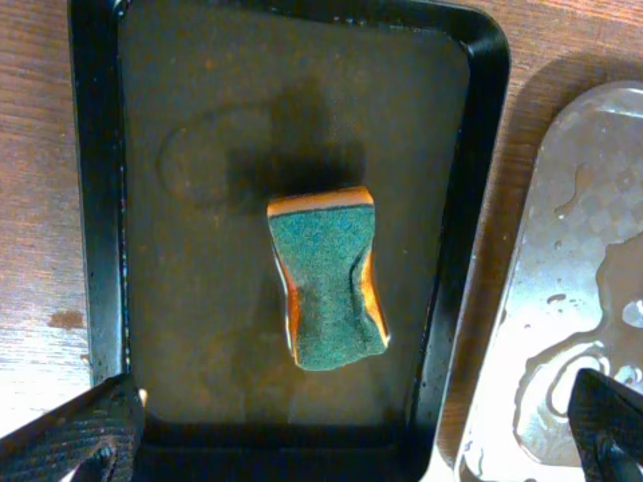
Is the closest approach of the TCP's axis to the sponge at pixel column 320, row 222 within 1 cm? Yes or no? no
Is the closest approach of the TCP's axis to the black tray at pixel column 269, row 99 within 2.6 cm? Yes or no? no
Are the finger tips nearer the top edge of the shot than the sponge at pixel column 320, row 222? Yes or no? no
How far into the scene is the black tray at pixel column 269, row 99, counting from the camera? approximately 22.8 cm
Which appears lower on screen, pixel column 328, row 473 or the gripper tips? pixel column 328, row 473
